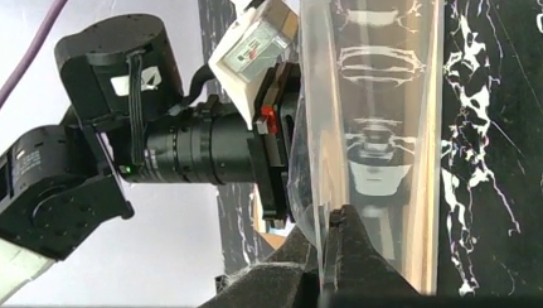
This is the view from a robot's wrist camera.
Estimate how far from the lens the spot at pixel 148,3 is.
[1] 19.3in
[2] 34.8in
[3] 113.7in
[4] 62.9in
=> [2] 34.8in
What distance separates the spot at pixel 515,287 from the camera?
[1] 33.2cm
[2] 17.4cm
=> [1] 33.2cm
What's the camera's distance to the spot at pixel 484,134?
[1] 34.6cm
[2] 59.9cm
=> [1] 34.6cm
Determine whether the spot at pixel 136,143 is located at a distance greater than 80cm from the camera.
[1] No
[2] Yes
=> [1] No
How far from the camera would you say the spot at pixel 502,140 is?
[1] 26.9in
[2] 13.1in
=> [2] 13.1in
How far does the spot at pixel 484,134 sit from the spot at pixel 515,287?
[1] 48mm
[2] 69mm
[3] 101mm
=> [3] 101mm
